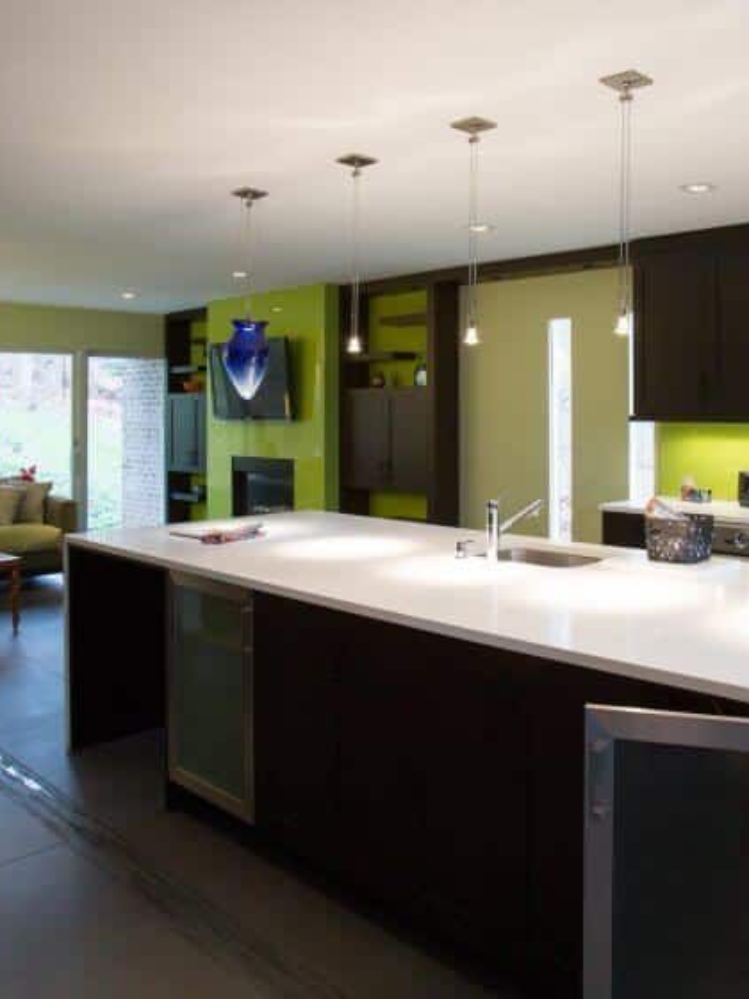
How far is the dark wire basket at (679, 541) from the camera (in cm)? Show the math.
Edges: (645, 538), (712, 538)
Real span ≈ 22.1 cm
Apparent span = 712 - 645 = 67 px
Focal length ≈ 930 px
Depth = focal length * real span / apparent span = 930 * 22.1 / 67 = 306.8 cm
